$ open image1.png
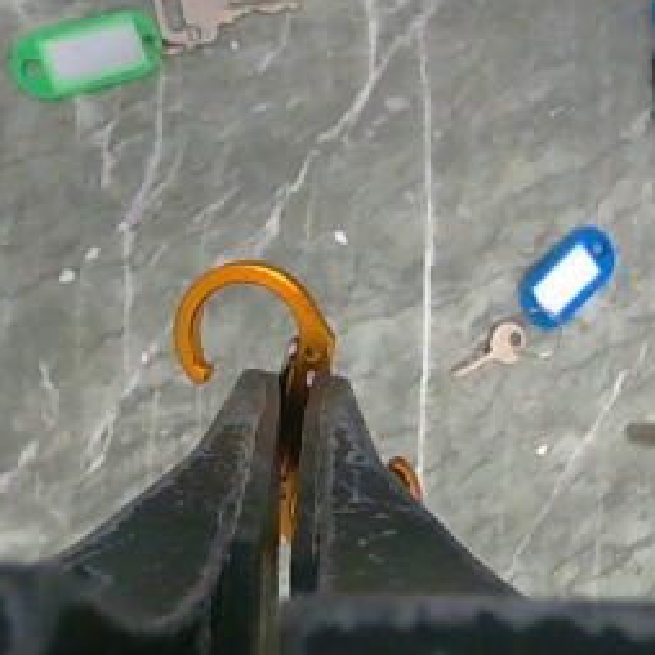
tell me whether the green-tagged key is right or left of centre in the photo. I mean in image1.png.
Left
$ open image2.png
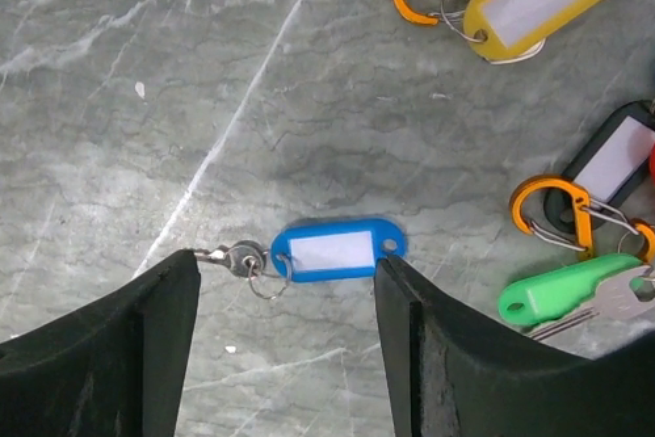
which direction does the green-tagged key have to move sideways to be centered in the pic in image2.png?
Left
